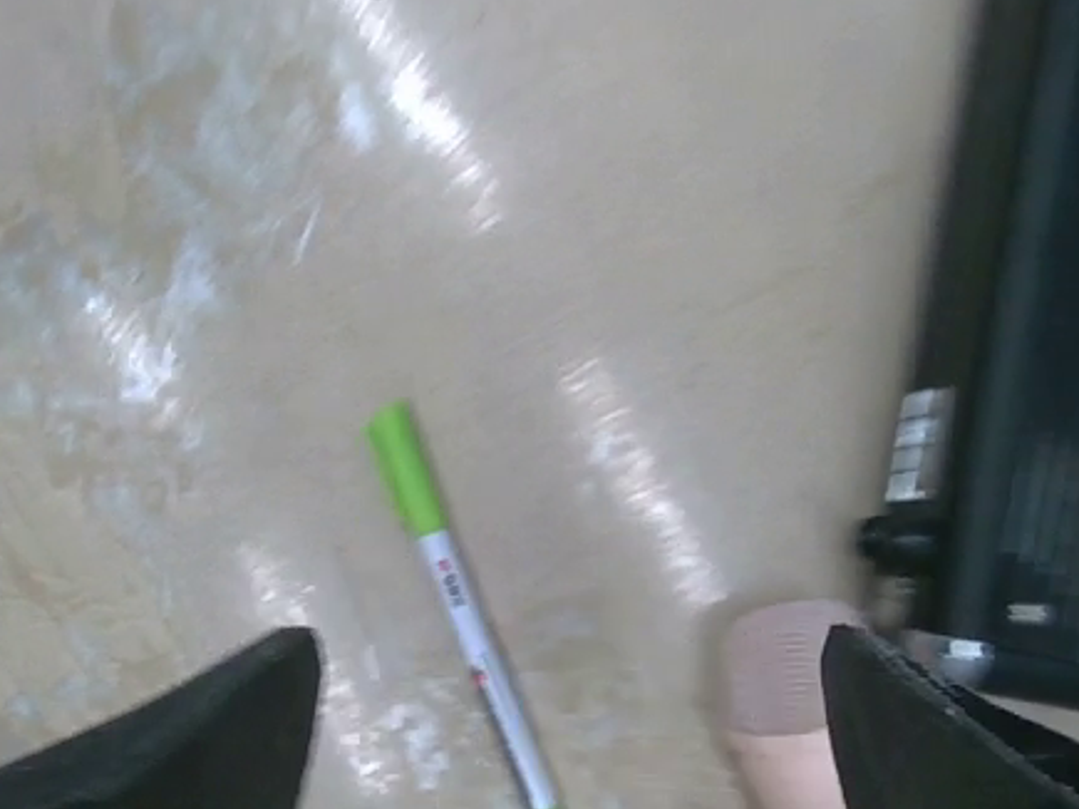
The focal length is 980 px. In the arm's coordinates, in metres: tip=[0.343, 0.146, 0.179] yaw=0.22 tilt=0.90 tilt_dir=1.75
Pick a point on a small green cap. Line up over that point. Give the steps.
Small green cap: at (395, 440)
Going straight down, the gripper lands at: (549, 598)
Gap right in the image ≈ -0.048 m
Gap up in the image ≈ 0.049 m
Image right, in the arm's axes = (cos(yaw), sin(yaw)) = (cos(0.22), sin(0.22)) = (0.976, 0.218)
Image up, in the arm's axes = (-sin(yaw), cos(yaw)) = (-0.218, 0.976)
Move = gap right × image right + gap up × image up = -0.048 × (0.976, 0.218) + 0.049 × (-0.218, 0.976) = (-0.058, 0.037) m
New position = tip + move = (0.343, 0.146) + (-0.058, 0.037) = (0.285, 0.183) m
Length of the move = √((-0.058)² + 0.037²) = 0.069 m
Lined up already (within 0.02 m)? 0.069 ≥ 0.02, so no
